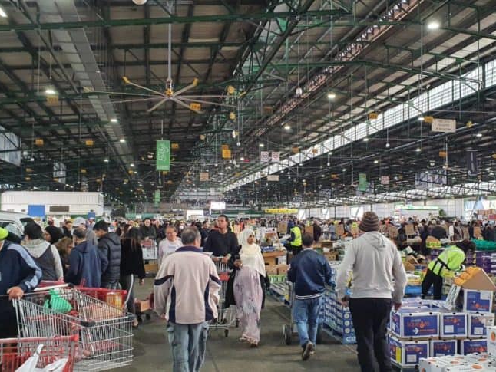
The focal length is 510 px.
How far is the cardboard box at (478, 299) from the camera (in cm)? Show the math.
Edge pixels: (463, 301), (493, 301)
Actual size: about 37.2 cm
Size in the image = 493 - 463 = 30 px
Distance = focal length * actual size / size in the image = 510 * 37.2 / 30 = 632.4 cm
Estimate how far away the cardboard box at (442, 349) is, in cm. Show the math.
Edge pixels: (429, 348), (457, 347)
Actual size: about 32.8 cm
Size in the image = sqrt((457 - 429)^2 + (348 - 347)^2) = 28 px
Distance = focal length * actual size / size in the image = 510 * 32.8 / 28 = 597.4 cm
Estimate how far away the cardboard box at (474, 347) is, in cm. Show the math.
Edge pixels: (459, 347), (487, 347)
Actual size: about 32.4 cm
Size in the image = 487 - 459 = 28 px
Distance = focal length * actual size / size in the image = 510 * 32.4 / 28 = 590.1 cm
